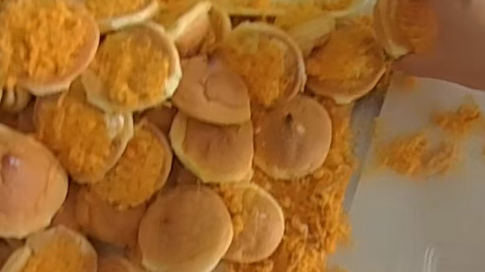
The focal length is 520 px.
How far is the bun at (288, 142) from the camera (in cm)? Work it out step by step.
Edges: (296, 95), (296, 179)
True size ≈ 7.5 cm
Size in the image = 179 - 95 = 84 px
Distance = focal length * true size / size in the image = 520 * 7.5 / 84 = 46.4 cm
